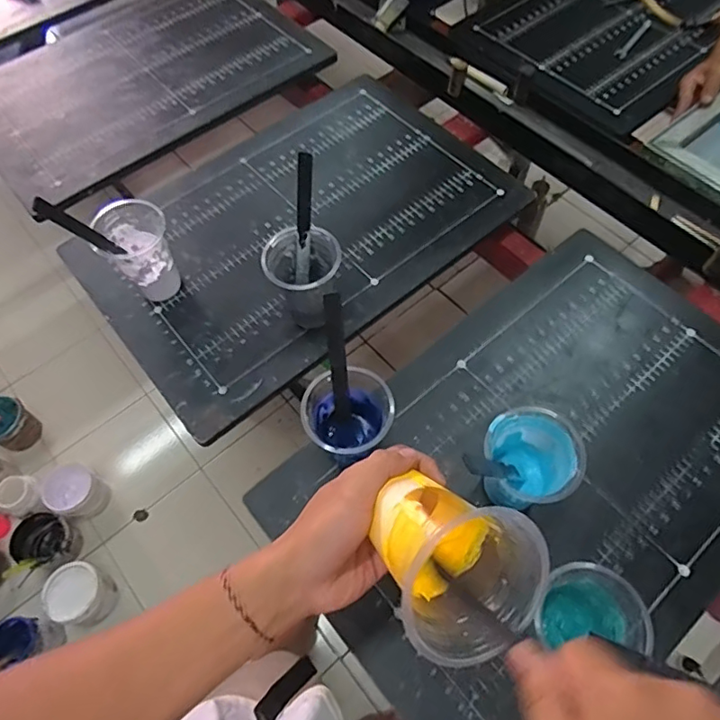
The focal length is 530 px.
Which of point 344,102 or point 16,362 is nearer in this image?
point 344,102

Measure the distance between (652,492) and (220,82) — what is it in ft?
2.956

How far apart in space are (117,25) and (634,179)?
941 mm

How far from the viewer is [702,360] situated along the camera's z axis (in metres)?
0.654

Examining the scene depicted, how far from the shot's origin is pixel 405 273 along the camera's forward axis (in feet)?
2.394

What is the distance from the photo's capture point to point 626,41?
936 millimetres

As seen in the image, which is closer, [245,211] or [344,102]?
[245,211]

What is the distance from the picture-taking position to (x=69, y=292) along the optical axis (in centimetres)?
168.3

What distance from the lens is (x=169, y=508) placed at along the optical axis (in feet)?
4.678

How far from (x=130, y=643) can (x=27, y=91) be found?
0.953 metres

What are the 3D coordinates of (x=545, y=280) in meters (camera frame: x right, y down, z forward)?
(0.250, -0.107, 0.714)

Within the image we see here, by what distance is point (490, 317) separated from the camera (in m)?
0.694

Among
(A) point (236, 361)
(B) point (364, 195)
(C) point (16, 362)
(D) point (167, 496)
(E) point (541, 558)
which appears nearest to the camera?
(E) point (541, 558)

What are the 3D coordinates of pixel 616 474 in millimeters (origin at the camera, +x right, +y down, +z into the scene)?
(285, 128, 591)

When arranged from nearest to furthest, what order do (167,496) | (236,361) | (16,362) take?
(236,361)
(167,496)
(16,362)

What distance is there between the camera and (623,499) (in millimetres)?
576

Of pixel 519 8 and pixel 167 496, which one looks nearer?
pixel 519 8

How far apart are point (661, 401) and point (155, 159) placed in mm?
812

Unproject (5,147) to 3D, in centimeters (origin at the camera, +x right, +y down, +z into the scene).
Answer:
(-58.0, -34.9, 86.9)

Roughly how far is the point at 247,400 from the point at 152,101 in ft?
1.888

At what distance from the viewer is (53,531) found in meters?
1.331

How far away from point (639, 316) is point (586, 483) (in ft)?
0.799

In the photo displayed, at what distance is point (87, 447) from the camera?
148.7 cm
